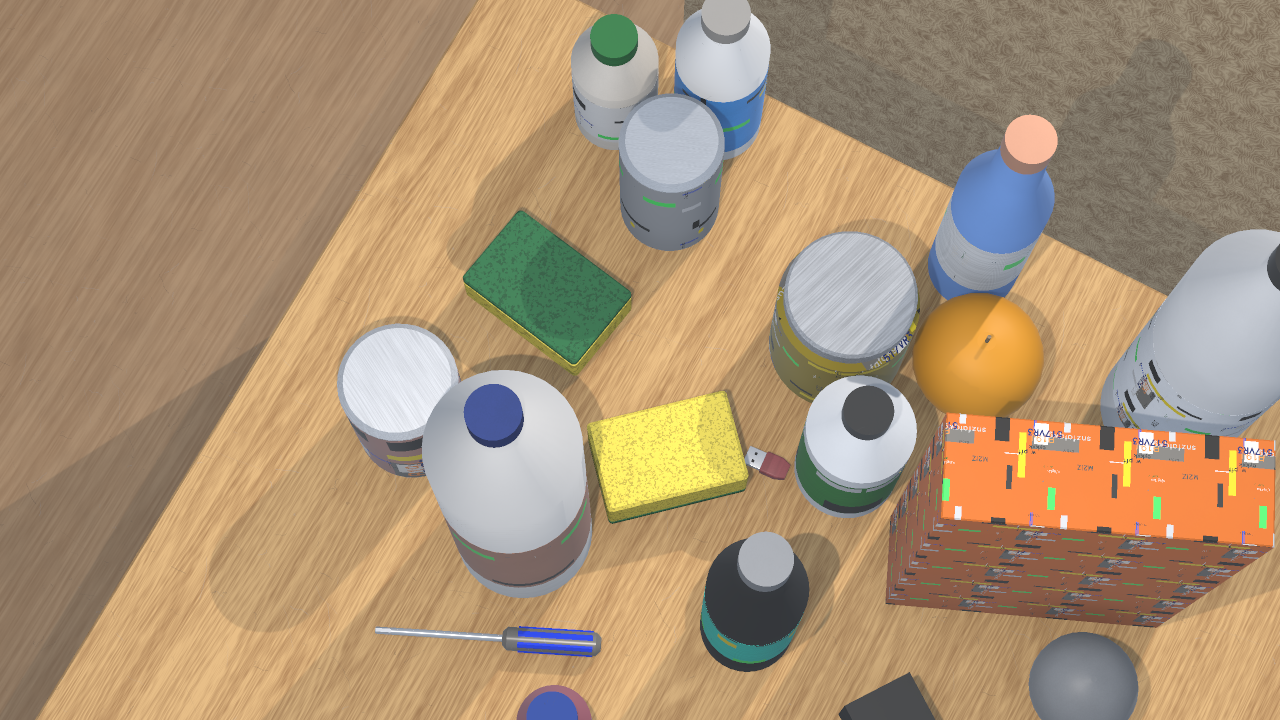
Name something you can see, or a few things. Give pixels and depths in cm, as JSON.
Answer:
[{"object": "USB stick", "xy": [767, 463], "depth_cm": 143.3}]

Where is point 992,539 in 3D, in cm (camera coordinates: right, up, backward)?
(19.0, -9.7, -119.2)

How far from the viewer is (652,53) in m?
1.418

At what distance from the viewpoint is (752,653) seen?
132.4 centimetres

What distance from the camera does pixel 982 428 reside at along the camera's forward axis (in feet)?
3.820

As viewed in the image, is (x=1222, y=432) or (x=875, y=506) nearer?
(x=1222, y=432)

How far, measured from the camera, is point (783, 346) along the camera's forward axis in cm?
138.9

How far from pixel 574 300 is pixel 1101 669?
405mm

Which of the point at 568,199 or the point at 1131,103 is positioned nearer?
the point at 568,199

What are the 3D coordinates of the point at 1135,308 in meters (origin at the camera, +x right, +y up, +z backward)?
(0.329, 0.034, -1.469)

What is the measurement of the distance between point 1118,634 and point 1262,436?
16.5 centimetres

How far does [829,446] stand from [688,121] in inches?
8.77

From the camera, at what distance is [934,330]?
4.589 ft

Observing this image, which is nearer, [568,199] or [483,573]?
[483,573]

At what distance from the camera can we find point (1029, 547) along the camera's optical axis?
1.204 meters

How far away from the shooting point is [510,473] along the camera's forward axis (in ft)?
3.816

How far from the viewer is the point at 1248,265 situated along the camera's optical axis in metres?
1.188

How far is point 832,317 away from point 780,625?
0.200 meters
